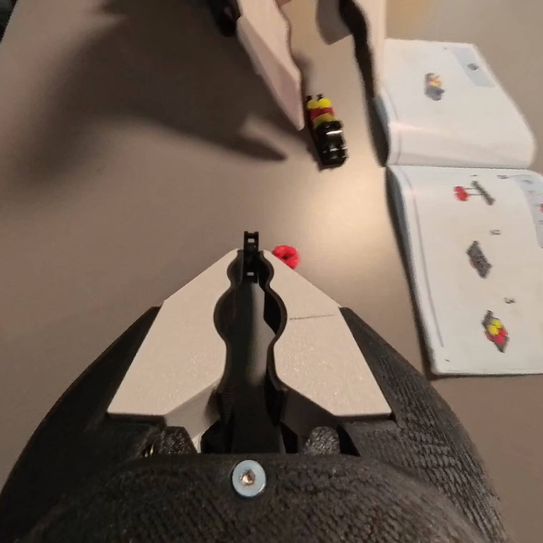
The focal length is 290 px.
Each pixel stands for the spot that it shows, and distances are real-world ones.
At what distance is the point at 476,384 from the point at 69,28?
0.36m

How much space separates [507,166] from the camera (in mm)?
216

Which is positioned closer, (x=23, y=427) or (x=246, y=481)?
(x=246, y=481)

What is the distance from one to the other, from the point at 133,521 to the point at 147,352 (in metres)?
0.04

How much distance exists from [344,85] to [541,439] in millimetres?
252

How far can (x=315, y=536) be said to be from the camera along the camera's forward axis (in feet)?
0.14

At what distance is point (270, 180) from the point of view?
0.19 metres

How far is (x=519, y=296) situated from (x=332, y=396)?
168 mm

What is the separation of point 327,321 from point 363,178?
0.14 metres

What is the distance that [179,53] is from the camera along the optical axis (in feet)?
0.72

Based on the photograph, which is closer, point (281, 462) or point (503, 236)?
point (281, 462)

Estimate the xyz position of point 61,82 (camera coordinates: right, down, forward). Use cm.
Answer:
(-14.7, -13.1, 19.3)

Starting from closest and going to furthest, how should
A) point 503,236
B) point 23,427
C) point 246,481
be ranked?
point 246,481, point 23,427, point 503,236

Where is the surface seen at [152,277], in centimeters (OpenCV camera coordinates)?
(-6.6, 0.3, 15.3)

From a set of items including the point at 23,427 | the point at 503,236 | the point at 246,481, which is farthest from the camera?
the point at 503,236

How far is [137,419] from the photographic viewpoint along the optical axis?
6.1 centimetres

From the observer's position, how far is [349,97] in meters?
0.23

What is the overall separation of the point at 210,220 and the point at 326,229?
0.232ft

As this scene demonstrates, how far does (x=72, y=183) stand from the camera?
16.7 centimetres

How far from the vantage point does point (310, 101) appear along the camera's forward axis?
0.20 m

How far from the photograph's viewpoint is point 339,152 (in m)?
0.19

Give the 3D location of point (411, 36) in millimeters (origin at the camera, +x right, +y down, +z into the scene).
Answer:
(117, -200, 261)

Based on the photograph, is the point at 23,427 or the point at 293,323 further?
the point at 23,427
